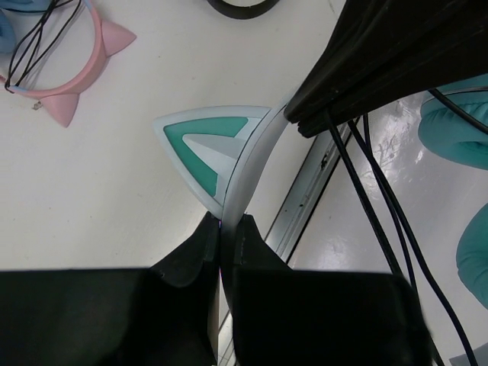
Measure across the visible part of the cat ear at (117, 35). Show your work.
Real size ≈ 4.1 cm
Opposite edges: (103, 39), (131, 32)
Size in pixels = √((131 − 103)² + (39 − 32)²) = 29 px
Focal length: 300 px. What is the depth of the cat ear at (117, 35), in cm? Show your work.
Distance = focal length × real size / size in pixels = 300 × 4.1 / 29 = 42.4 cm
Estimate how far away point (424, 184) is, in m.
0.403
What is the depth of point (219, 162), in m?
0.131
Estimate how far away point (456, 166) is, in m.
0.403
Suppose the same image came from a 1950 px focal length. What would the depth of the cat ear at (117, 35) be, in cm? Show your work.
Distance = focal length × real size / size in pixels = 1950 × 4.1 / 29 = 275.7 cm
